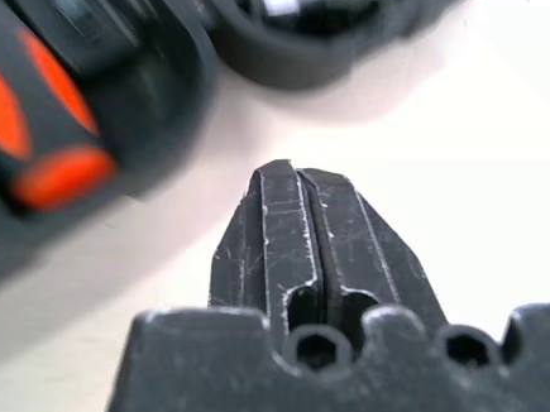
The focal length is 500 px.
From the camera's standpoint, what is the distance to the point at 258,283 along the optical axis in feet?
0.215

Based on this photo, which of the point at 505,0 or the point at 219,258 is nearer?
the point at 219,258

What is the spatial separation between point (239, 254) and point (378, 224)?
0.022 metres

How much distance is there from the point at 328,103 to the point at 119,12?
0.070 m

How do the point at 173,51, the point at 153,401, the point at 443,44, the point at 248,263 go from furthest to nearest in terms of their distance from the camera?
the point at 443,44 > the point at 173,51 > the point at 248,263 > the point at 153,401

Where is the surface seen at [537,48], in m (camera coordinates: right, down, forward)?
(0.103, -0.062, 0.194)

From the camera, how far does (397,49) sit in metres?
0.178

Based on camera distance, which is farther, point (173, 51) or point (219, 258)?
point (173, 51)

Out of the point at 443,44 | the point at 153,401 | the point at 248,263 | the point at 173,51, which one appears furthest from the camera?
the point at 443,44

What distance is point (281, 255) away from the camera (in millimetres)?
69

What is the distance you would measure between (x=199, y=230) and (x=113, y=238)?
23 mm

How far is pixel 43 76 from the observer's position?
117 millimetres

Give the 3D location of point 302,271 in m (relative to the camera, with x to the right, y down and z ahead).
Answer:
(0.004, 0.008, 0.066)

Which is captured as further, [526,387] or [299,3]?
[299,3]

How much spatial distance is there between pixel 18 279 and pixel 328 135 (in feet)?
0.317

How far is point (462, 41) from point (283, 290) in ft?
0.524

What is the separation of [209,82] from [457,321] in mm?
94

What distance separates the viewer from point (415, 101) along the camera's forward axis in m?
0.171

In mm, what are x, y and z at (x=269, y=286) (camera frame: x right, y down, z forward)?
(-1, 10, 64)

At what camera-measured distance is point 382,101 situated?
0.168 meters

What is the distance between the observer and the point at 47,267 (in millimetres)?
124

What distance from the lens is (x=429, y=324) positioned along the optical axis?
0.202ft

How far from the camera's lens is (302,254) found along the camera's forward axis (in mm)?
68
